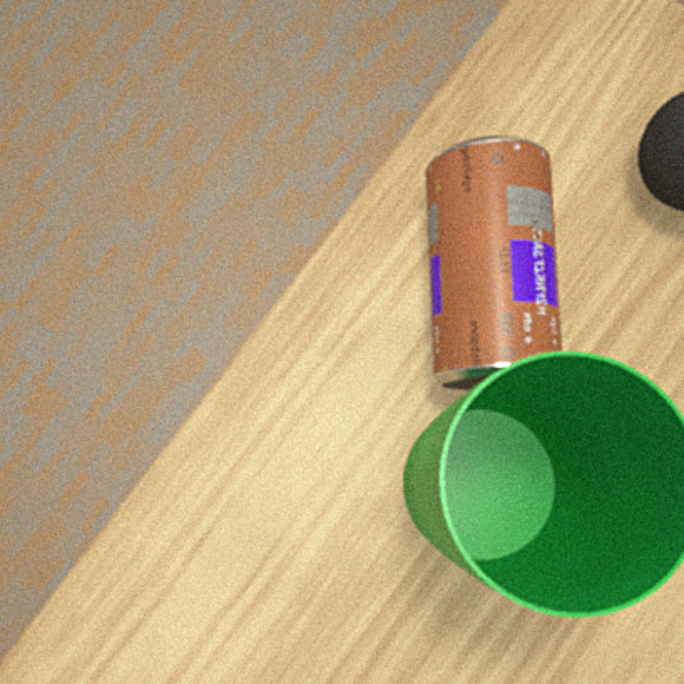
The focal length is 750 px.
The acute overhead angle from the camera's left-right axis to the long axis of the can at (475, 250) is 88°.
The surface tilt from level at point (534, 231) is 27°.
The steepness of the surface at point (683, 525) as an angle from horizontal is 90°.
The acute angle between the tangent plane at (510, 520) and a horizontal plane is 0°.
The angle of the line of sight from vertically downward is 11°.
